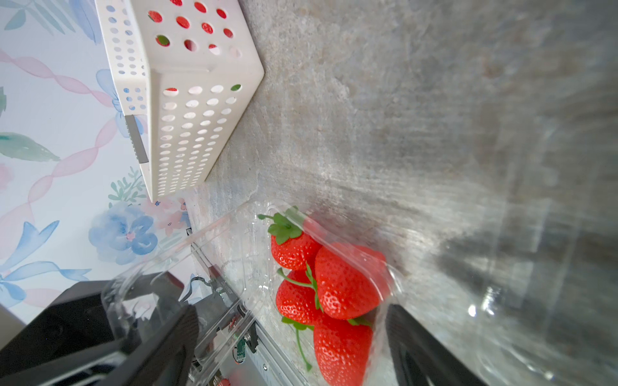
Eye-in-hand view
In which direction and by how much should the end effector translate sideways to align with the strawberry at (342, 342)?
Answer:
right by 2.7 cm
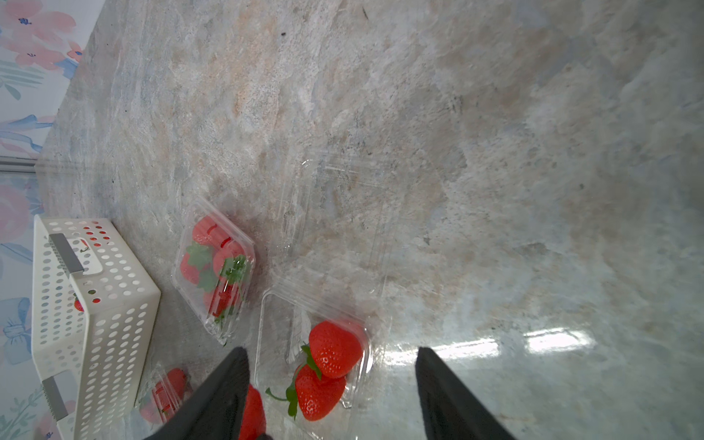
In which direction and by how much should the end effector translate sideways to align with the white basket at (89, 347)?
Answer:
left by 30.6 cm
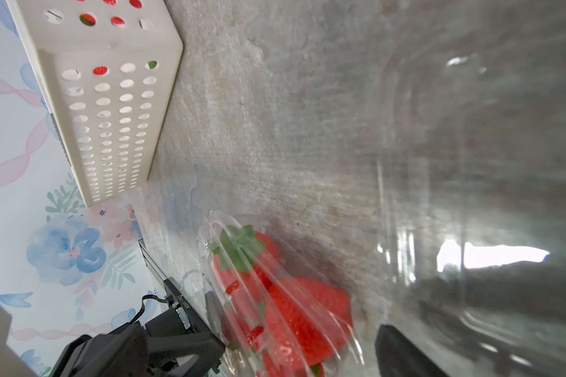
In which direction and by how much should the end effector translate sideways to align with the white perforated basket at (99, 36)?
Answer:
left by 9.3 cm
